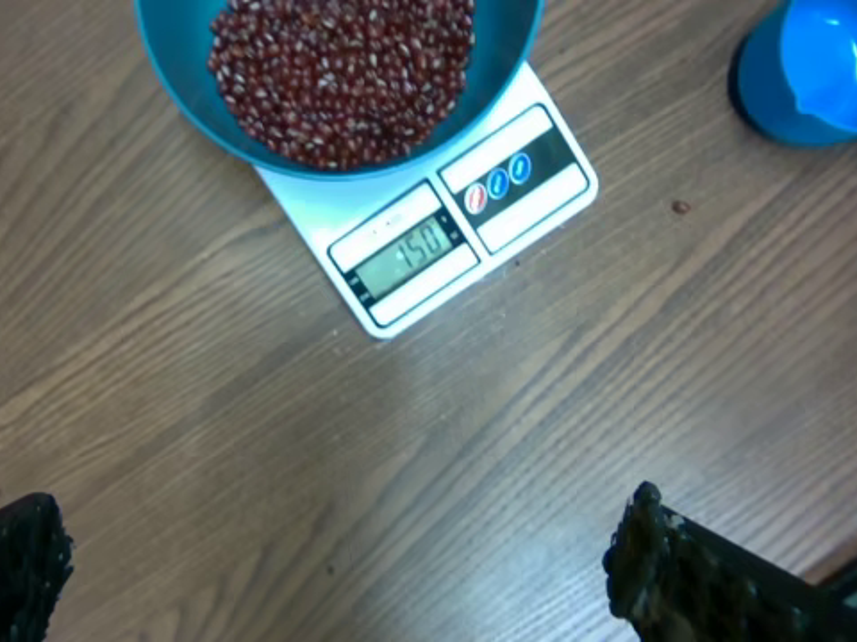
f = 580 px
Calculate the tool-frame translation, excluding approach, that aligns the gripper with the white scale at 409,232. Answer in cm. 3.3 cm right, 2.4 cm down
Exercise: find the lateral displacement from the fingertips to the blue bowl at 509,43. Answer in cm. 7.0 cm right
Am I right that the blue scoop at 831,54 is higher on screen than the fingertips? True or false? True
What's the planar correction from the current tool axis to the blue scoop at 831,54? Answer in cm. 27.3 cm right, 6.6 cm up
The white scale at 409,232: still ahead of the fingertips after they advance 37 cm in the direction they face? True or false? False
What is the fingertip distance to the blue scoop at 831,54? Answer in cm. 40.3 cm
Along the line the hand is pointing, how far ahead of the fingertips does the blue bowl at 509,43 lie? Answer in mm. 211 mm
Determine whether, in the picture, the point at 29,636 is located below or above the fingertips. Below
